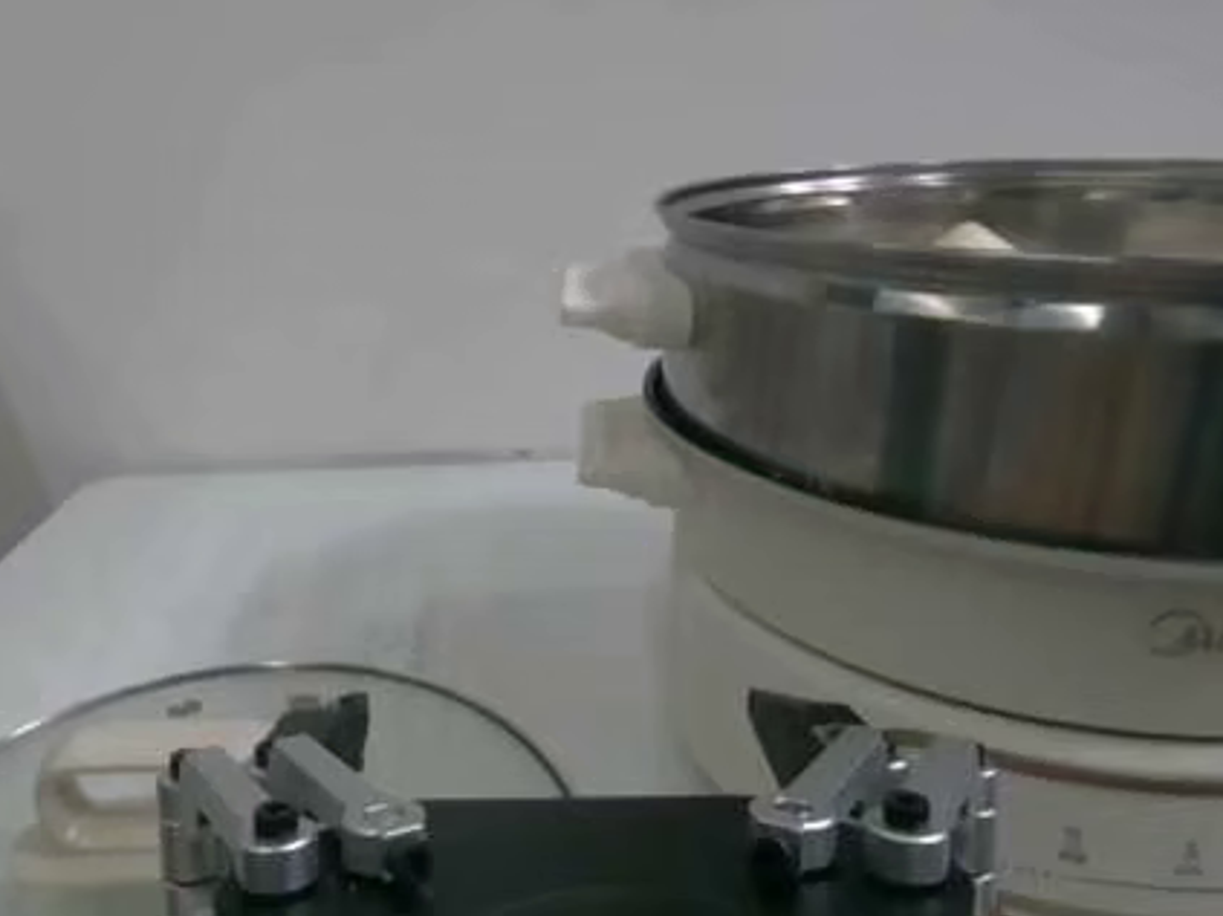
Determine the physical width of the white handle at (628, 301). around 4.7 cm
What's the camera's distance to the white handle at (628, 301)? around 32.7 cm
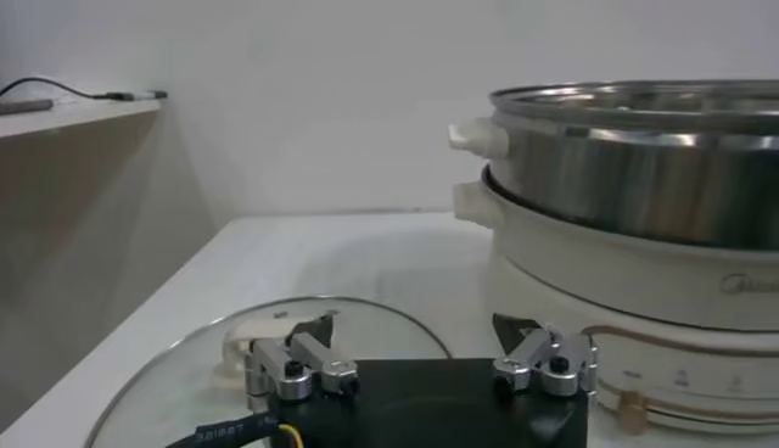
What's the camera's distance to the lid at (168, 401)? around 32.8 cm
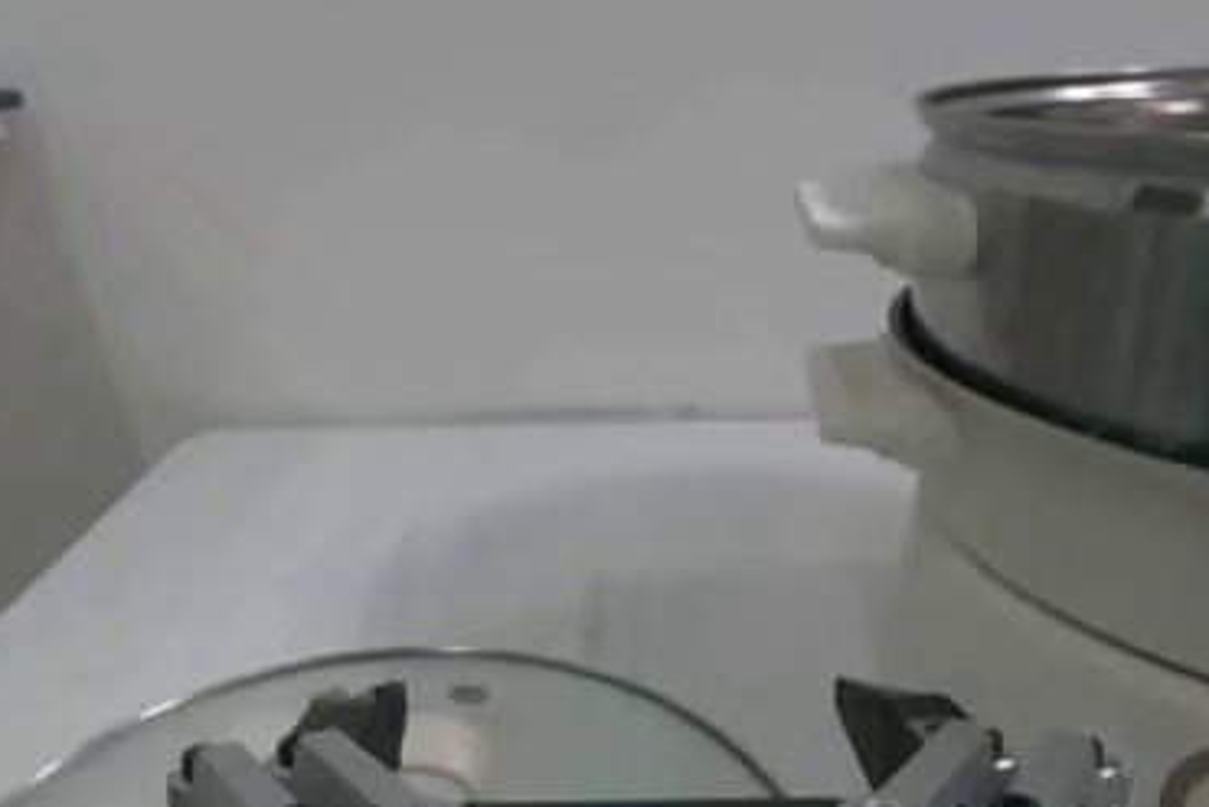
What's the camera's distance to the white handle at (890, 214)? around 30.7 cm
